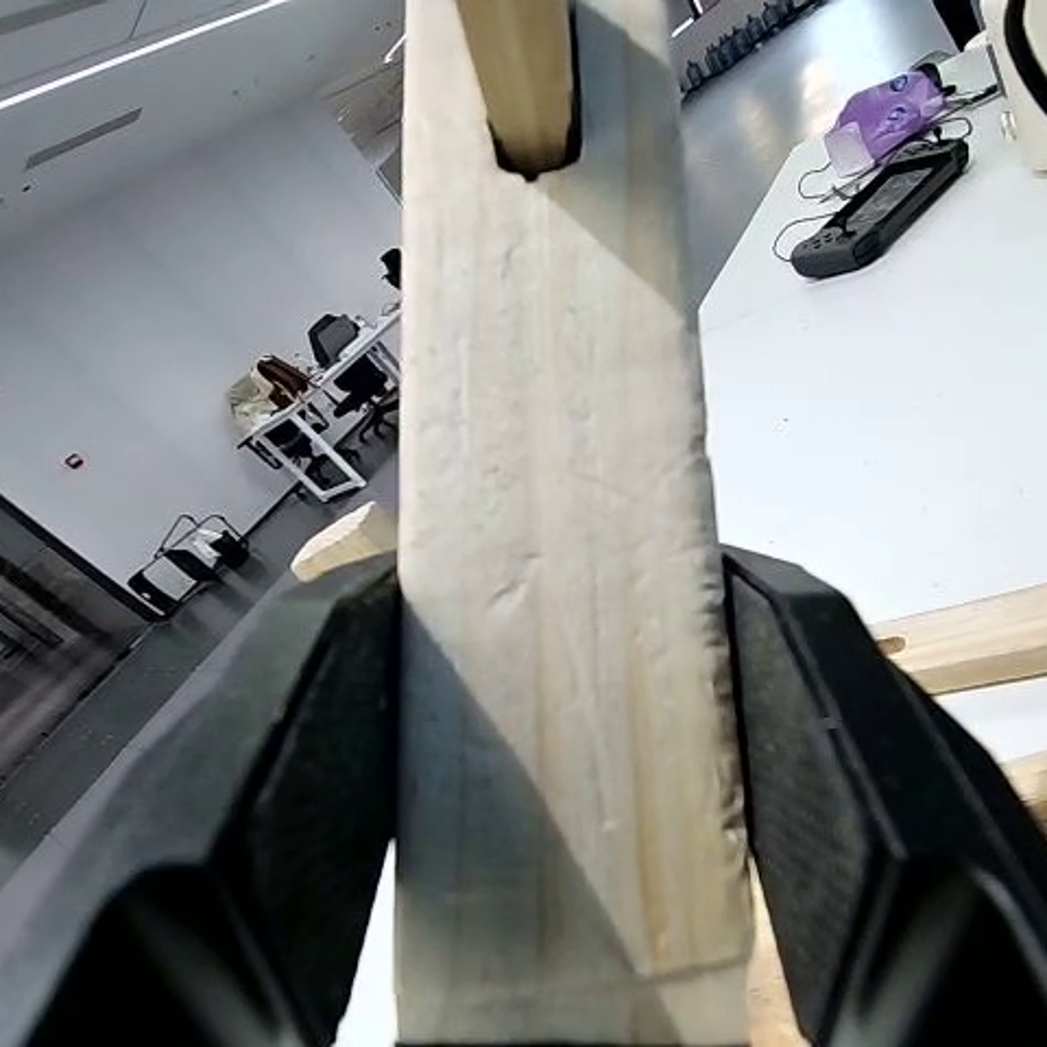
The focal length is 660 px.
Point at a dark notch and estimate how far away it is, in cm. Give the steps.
Location: (520, 38)
Edge pixels: (484, 92), (576, 74)
Size in pixels = sqrt((576 - 484)**2 + (92 - 74)**2) = 94 px
Physical size ~ 1.2 cm
Depth = focal length * physical size / size in pixels = 660 * 1.2 / 94 = 8.4 cm
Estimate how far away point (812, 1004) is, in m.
0.061
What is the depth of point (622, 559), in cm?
7.9
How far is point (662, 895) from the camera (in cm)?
7.2
